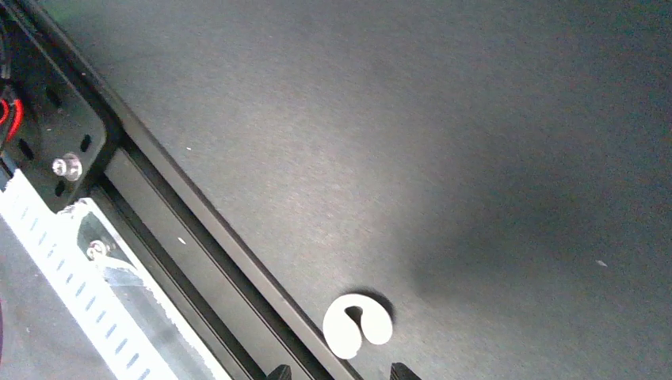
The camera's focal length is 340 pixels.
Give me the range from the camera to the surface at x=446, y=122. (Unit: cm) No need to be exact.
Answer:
I'd say 13 cm.
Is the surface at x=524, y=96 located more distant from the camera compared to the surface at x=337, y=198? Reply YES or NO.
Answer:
NO
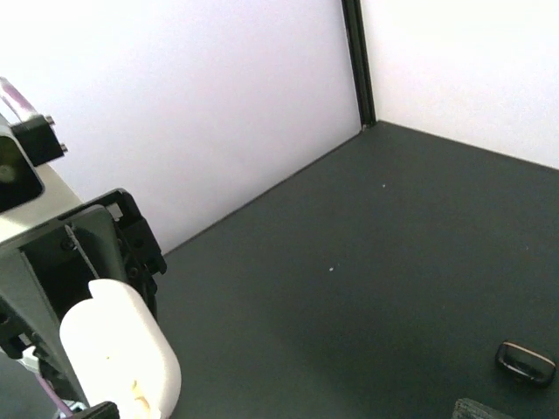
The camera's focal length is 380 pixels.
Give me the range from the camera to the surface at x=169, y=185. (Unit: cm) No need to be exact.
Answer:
I'd say 78 cm.
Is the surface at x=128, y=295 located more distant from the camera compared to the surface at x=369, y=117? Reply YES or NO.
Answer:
NO
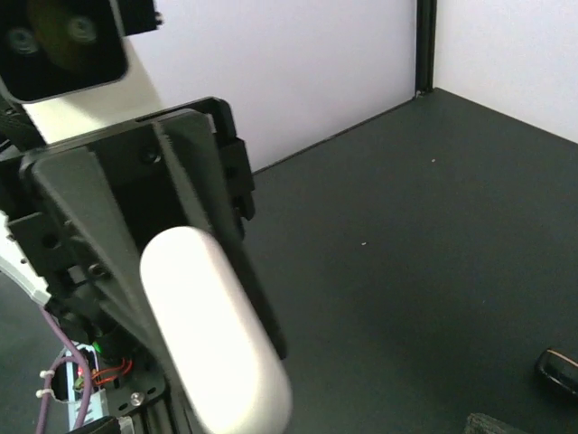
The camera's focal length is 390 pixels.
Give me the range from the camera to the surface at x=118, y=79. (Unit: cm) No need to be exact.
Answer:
I'd say 14 cm.
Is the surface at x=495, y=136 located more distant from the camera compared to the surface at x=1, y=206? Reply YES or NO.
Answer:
YES
